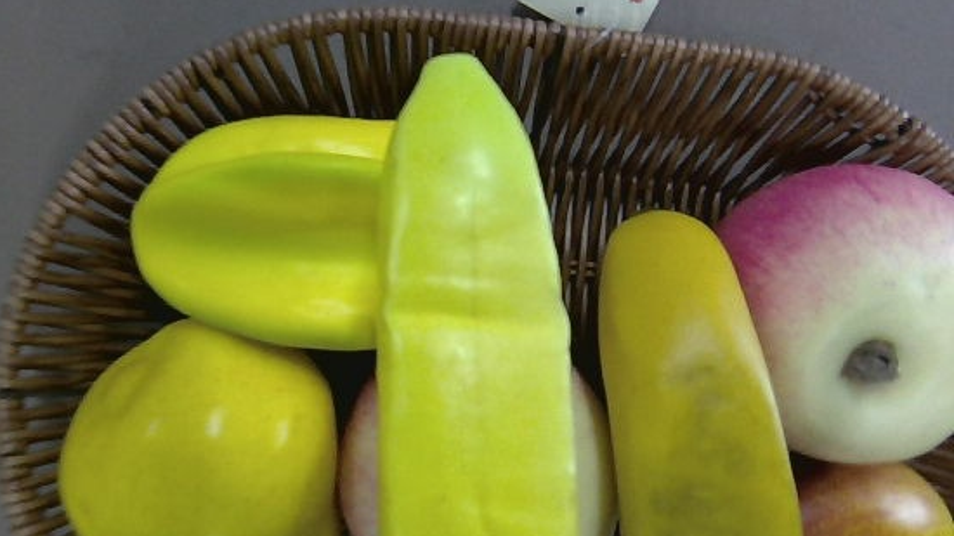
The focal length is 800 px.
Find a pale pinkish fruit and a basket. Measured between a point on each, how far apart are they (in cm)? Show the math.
Pale pinkish fruit: pixel (840, 250), depth ≈ 19.8 cm
Basket: pixel (639, 120), depth ≈ 24.8 cm
Offset in the image plane ≈ 5.5 cm
Depth offset = 24.8 − 19.8 = 5.0 cm
Distance = √(offset in the image plane² + depth offset²) = √(5.5² + 5.0²) = 7.4 cm
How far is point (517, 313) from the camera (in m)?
0.138
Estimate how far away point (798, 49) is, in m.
0.276
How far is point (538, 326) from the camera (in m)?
0.138
